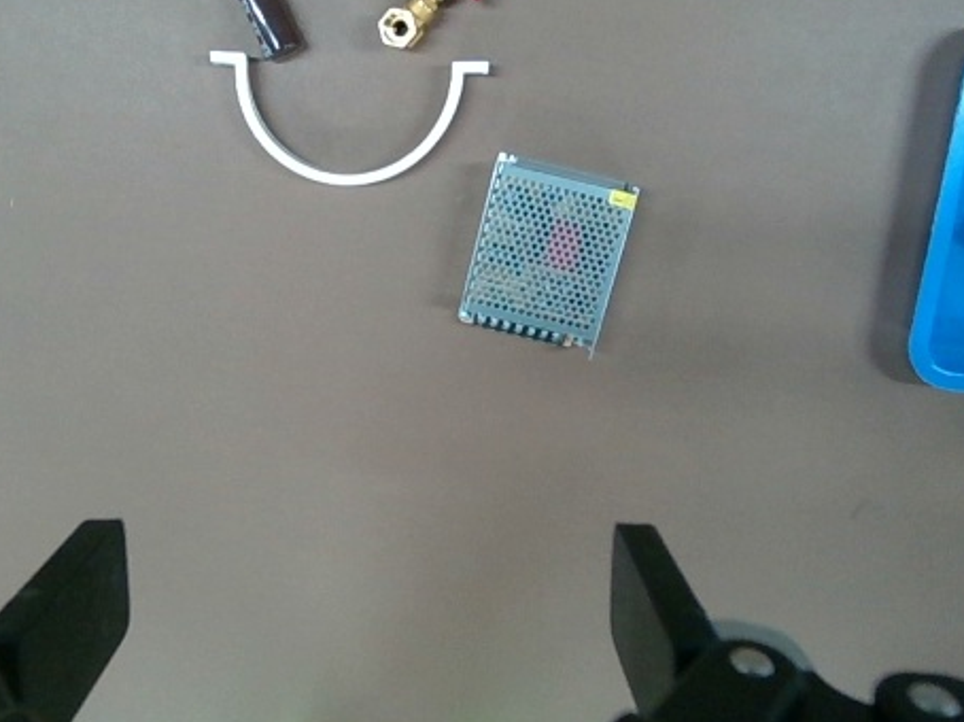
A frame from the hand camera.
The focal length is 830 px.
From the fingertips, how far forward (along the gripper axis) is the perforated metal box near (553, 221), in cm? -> 42.7 cm
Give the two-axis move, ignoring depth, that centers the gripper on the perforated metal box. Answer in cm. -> 10.3 cm right and 5.0 cm up
